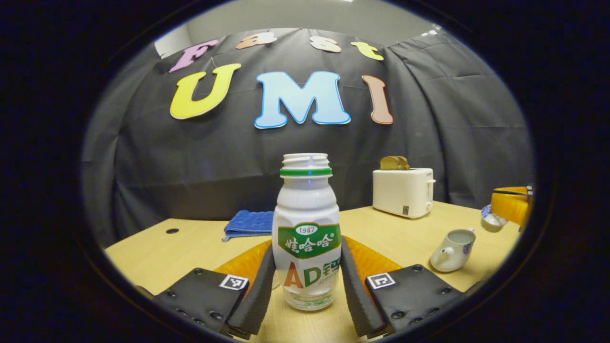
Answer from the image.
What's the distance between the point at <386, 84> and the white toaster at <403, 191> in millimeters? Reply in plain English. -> 616 millimeters or so.
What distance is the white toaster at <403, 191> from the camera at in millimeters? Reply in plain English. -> It's about 373 millimeters away.
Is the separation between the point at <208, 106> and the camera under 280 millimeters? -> Nope
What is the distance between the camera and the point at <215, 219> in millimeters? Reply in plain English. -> 490 millimeters.
